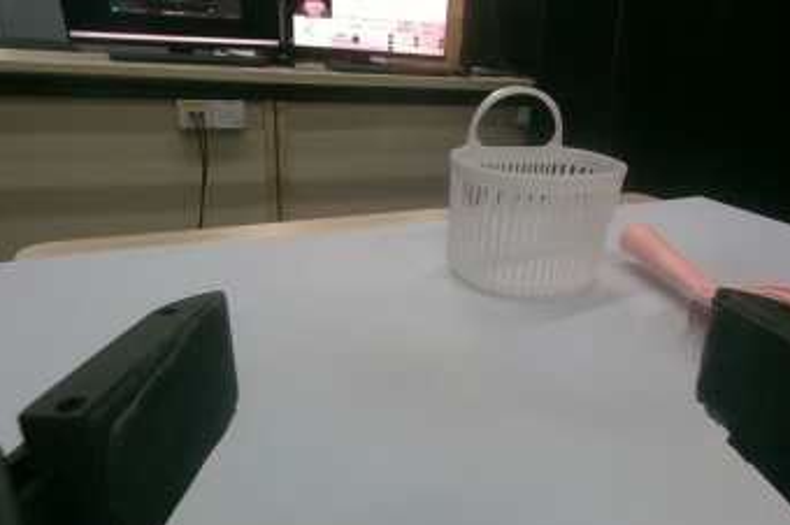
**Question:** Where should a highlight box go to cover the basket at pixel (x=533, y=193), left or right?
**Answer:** right

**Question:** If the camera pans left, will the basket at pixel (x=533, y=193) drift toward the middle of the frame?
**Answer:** no

